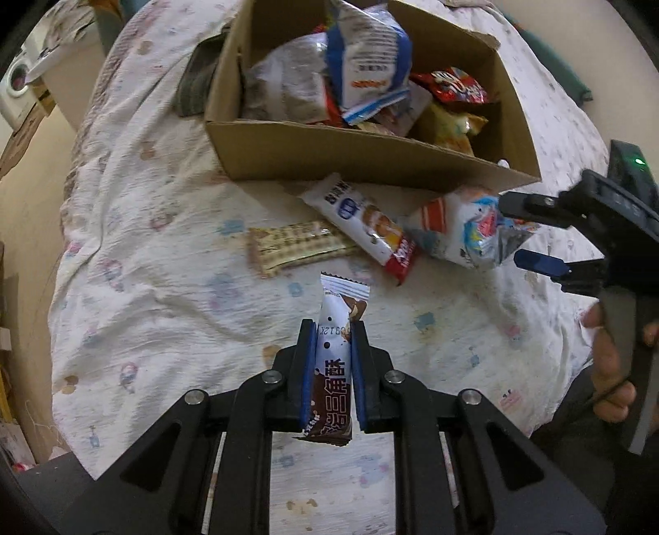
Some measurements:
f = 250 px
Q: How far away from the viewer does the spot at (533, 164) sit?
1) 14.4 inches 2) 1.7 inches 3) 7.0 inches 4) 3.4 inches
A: 3
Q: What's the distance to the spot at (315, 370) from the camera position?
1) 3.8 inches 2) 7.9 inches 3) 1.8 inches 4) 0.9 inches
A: 1
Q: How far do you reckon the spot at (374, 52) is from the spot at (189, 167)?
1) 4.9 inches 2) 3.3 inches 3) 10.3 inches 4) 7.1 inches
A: 4
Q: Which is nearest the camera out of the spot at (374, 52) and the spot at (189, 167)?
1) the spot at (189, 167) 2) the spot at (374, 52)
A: 2
